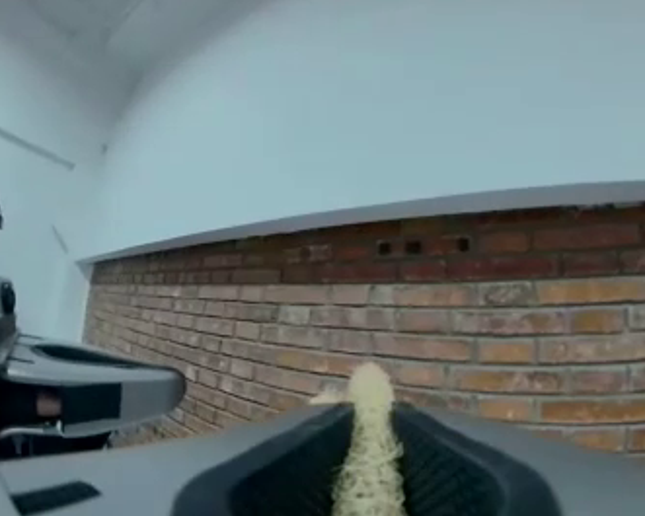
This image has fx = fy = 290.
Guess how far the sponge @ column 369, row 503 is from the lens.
8.3 cm
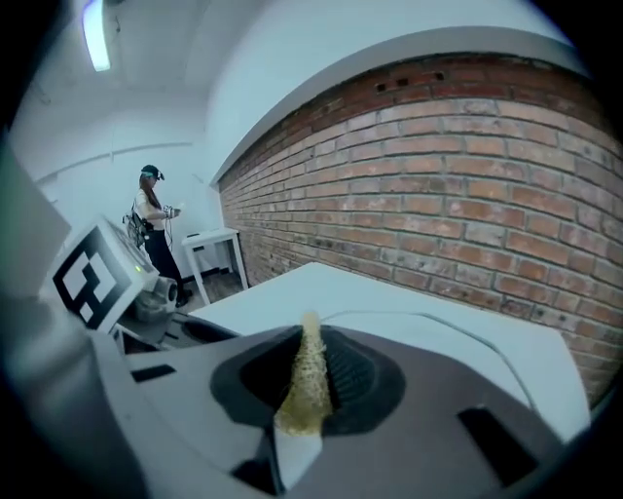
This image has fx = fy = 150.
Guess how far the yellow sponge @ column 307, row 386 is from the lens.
7.7 cm
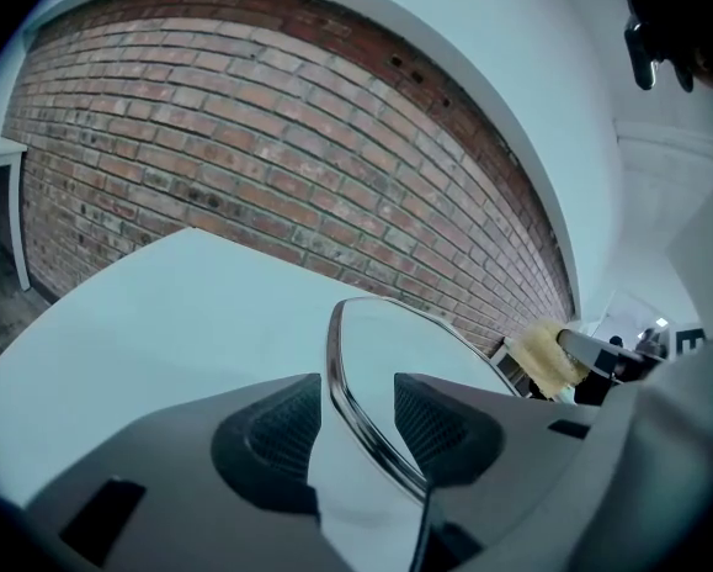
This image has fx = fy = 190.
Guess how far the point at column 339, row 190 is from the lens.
45.9 cm
